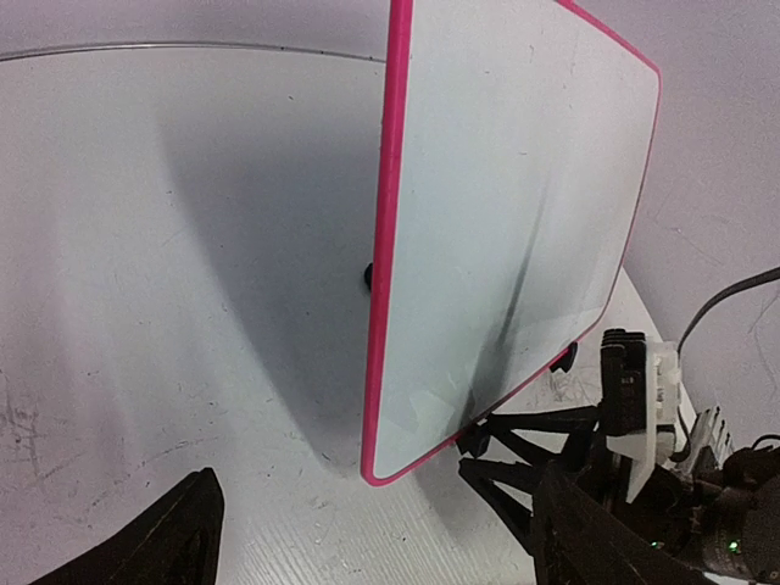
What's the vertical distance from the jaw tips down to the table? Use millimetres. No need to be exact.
166 mm.
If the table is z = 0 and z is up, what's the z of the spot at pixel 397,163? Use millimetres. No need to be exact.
178 mm.
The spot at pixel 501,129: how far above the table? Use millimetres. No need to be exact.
189 mm.
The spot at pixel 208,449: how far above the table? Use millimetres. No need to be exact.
0 mm.
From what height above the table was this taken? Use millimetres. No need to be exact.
261 mm.
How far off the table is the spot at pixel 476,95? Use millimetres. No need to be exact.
200 mm.
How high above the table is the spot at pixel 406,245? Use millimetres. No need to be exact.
151 mm.
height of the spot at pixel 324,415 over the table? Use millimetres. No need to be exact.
0 mm.
